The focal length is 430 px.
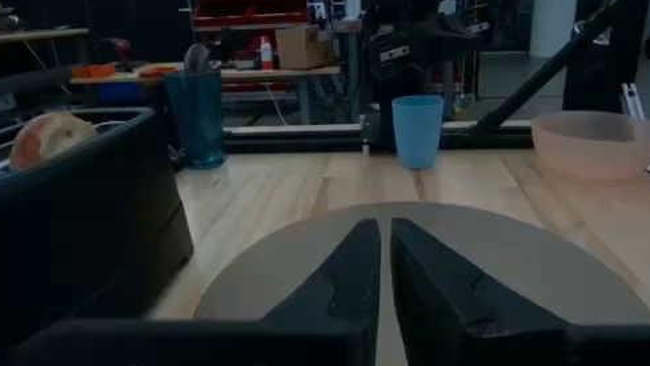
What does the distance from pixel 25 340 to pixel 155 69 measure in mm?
3221

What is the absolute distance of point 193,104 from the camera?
2.291 ft

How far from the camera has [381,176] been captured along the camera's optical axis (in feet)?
2.141

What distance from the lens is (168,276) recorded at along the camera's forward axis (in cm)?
42.5

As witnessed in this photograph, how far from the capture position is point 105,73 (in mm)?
3176

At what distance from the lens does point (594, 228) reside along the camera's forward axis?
467 mm

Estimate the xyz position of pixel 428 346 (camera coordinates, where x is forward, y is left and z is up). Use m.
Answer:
(0.076, -0.018, -0.029)

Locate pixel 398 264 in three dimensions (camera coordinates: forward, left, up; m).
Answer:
(0.093, -0.016, -0.018)

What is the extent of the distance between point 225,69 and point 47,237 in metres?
2.938

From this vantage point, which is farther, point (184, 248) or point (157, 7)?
point (157, 7)

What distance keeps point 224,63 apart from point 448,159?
9.455 feet

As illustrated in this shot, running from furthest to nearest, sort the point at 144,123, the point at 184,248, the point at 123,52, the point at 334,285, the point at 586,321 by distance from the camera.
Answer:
the point at 123,52, the point at 184,248, the point at 144,123, the point at 586,321, the point at 334,285

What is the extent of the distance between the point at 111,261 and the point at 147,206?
6.2 centimetres

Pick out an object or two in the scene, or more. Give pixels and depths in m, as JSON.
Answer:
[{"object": "small blue cup", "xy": [417, 131], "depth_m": 0.640}, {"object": "dark utensil", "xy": [195, 59], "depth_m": 0.733}]

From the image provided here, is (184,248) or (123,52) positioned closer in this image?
(184,248)

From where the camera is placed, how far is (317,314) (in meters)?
0.061

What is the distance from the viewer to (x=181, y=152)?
74.4 cm

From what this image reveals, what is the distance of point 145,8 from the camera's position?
3.457 m
